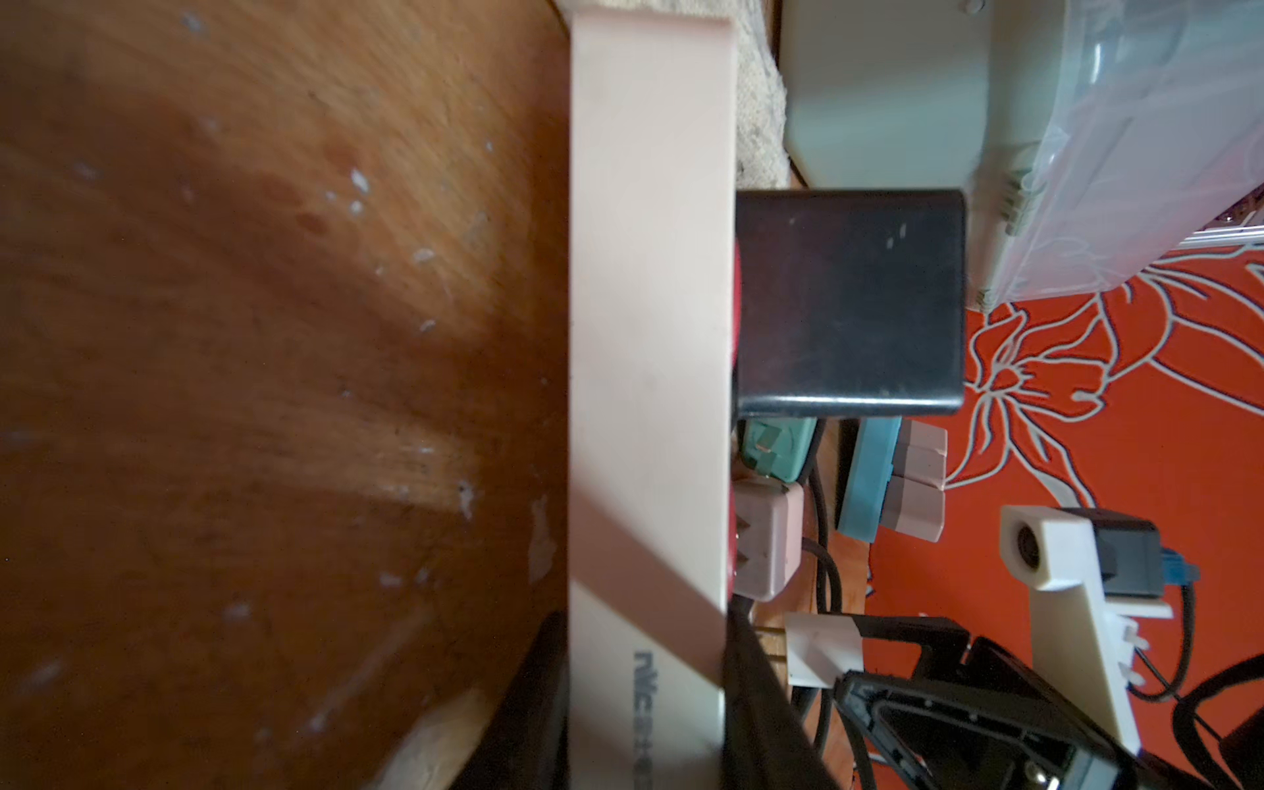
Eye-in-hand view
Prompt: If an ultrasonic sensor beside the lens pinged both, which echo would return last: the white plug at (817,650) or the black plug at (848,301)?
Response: the white plug

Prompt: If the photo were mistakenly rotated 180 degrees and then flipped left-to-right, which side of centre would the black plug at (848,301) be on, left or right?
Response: right

